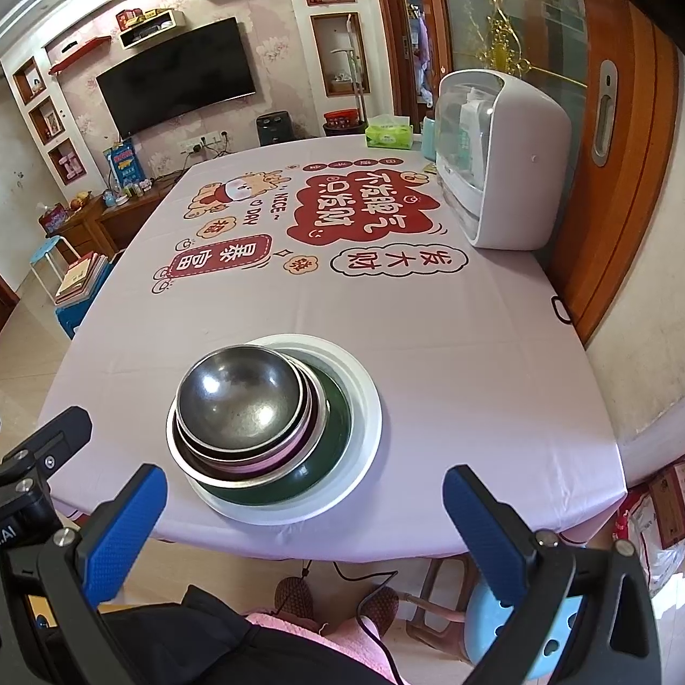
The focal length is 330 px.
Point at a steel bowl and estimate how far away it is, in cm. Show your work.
Position in the image: (239, 399)
Endpoints: (176, 413), (303, 385)
Apparent span = √((303 − 176)² + (413 − 385)²) = 130 px
True span ≈ 11.1 cm
Depth = focal length × true span ÷ apparent span = 330 × 11.1 ÷ 130 = 28.2 cm
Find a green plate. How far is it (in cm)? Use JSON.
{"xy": [329, 450], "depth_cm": 28.3}
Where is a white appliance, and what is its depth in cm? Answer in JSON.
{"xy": [502, 137], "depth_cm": 28.4}
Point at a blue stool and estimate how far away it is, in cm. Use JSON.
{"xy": [44, 251], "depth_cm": 172.7}
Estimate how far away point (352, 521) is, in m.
0.29
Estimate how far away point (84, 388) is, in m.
0.45
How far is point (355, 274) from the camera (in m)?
0.48
